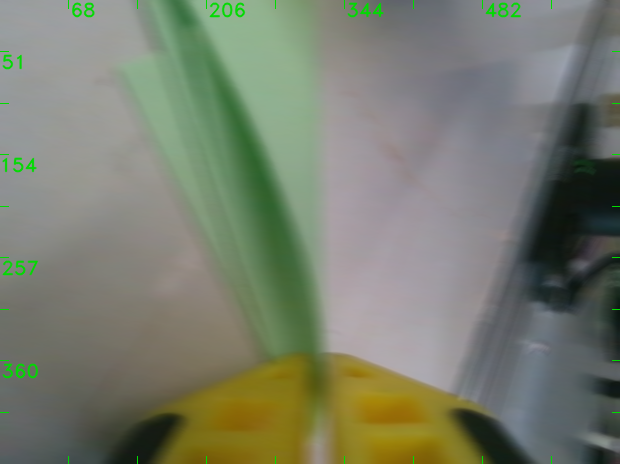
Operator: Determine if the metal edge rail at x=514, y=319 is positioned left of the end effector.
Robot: No.
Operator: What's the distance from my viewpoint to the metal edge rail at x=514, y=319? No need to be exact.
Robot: 242 millimetres.
